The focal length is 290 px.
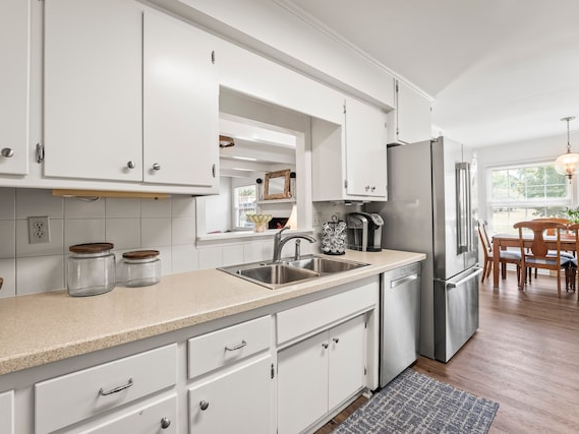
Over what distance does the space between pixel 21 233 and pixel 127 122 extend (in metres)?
0.65

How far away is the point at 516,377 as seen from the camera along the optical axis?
208 cm

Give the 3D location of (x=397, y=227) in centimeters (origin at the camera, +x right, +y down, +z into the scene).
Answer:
(92, 9, 250)

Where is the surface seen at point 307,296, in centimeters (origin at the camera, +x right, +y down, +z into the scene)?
(9, 38, 139)

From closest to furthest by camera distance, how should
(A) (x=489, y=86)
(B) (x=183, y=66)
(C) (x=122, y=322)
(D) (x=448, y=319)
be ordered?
(C) (x=122, y=322) < (B) (x=183, y=66) < (D) (x=448, y=319) < (A) (x=489, y=86)

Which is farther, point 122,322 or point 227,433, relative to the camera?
point 227,433

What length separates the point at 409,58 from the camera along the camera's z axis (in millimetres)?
2338

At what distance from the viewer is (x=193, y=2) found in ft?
4.29

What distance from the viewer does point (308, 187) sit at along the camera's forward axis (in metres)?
2.36

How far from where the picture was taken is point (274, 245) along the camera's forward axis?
1.99 m

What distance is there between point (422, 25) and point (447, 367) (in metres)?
2.43

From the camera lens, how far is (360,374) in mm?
1786

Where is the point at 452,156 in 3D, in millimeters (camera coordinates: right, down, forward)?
(1281, -482, 2323)

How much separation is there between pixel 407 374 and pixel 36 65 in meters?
2.63

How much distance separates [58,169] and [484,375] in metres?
2.80

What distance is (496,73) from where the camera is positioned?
106 inches

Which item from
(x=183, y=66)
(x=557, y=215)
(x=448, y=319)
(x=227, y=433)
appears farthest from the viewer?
(x=557, y=215)

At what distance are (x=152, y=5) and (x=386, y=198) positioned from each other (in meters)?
2.08

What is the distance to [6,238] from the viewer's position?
1.14 m

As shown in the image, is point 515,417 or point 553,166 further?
point 553,166

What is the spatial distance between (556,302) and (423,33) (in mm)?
3689

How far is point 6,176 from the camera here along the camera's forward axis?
3.00 feet

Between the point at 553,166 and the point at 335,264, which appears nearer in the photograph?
the point at 335,264
